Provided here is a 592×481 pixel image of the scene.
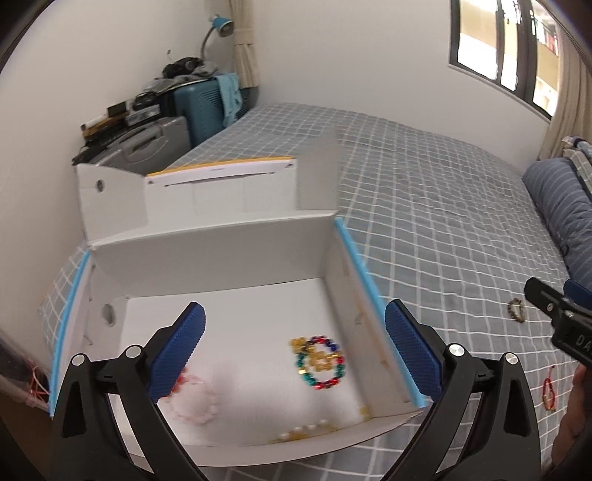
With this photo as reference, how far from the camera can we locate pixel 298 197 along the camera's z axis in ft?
1.553

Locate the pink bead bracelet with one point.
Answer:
(194, 402)

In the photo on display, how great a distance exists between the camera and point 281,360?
247 millimetres

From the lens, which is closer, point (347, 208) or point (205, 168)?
point (205, 168)

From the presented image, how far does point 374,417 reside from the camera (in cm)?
18.6

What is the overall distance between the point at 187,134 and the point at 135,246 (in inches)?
28.37

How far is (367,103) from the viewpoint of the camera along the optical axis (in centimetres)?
91.0

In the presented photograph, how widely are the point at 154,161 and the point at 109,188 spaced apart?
462 millimetres

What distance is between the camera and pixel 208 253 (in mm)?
263

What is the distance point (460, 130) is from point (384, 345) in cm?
115.6

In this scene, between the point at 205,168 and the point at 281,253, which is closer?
the point at 281,253

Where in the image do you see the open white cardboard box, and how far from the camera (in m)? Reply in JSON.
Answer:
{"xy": [211, 259], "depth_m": 0.270}

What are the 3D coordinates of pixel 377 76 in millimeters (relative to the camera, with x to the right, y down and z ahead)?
(387, -780, 799)

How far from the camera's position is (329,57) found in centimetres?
80.7

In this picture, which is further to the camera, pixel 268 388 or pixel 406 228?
pixel 406 228

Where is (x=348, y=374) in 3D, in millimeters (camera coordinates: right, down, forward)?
(65, 157, 234)

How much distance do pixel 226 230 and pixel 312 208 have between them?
17.7 centimetres

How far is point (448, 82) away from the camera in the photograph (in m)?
0.665

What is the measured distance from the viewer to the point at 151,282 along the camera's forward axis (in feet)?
0.900

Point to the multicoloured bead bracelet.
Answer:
[320,363]
